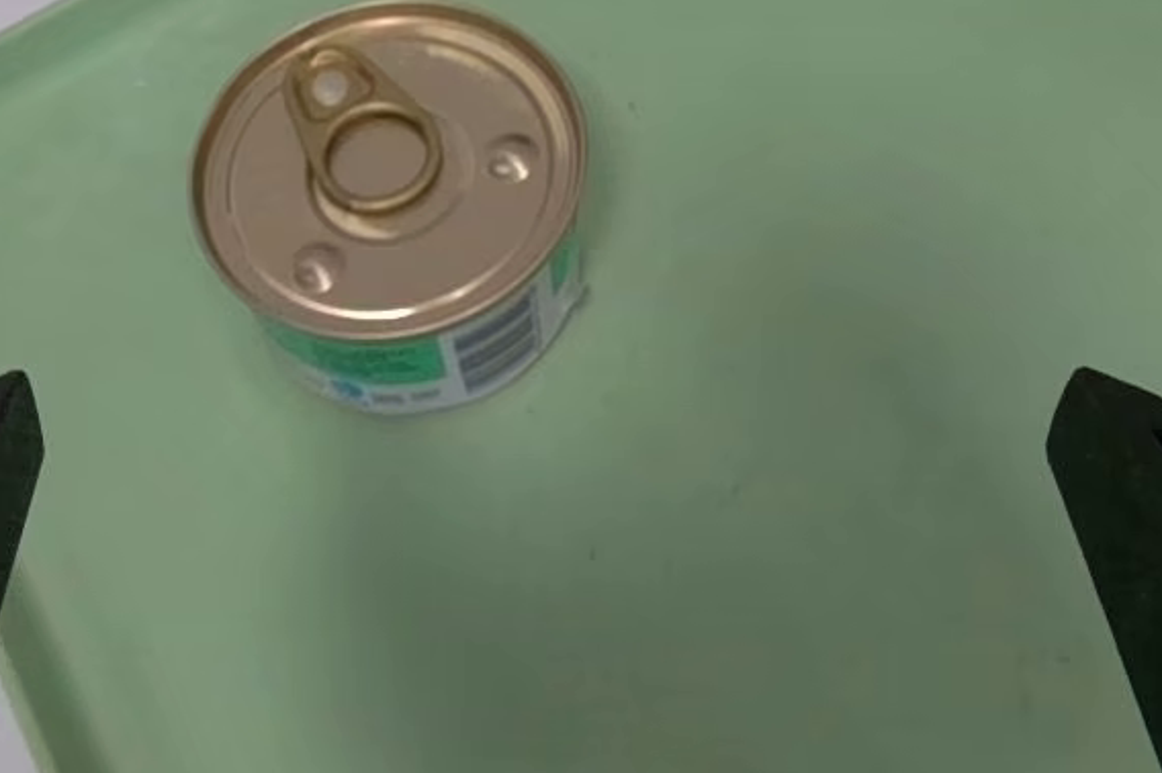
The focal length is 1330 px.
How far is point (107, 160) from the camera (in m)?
0.27
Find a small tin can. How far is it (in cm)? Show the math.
Pixel: (391, 148)
Endpoints: (388, 3), (388, 412)
Span in the image = 412 − 3 = 409 px
Real span ≈ 7.2 cm
Distance = focal length × real span / span in the image = 1330 × 7.2 / 409 = 23.4 cm
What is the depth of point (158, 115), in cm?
27.6
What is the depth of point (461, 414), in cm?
24.0
